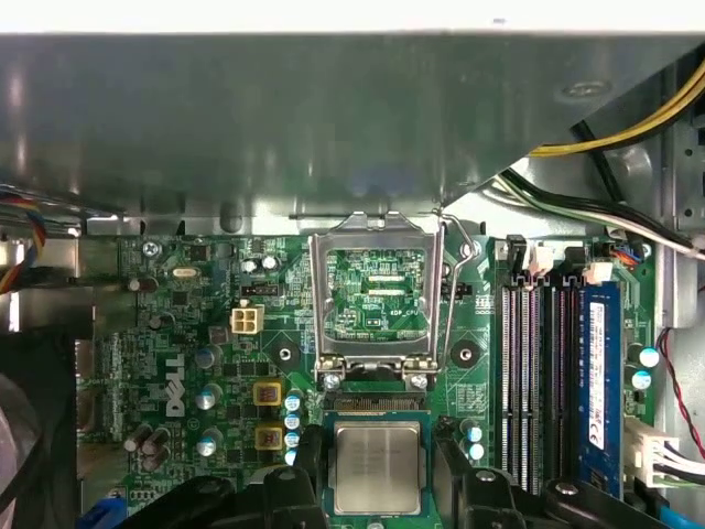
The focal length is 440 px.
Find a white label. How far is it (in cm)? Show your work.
Pixel: (596, 434)
Opposite edges: (596, 303), (596, 445)
Apparent size = 445 - 303 = 142 px
True size ≈ 5.3 cm
Depth = focal length × true size / apparent size = 440 × 5.3 / 142 = 16.4 cm
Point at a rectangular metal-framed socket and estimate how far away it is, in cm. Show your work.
Pixel: (412, 357)
Opposite edges: (374, 369), (376, 217)
Apparent size = √((376 - 374)² + (369 - 217)²) = 152 px
True size ≈ 6.2 cm
Depth = focal length × true size / apparent size = 440 × 6.2 / 152 = 17.9 cm
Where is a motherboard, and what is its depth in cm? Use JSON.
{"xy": [212, 388], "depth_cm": 18.1}
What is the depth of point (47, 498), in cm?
12.8
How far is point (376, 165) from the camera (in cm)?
9.6
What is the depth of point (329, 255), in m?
0.18
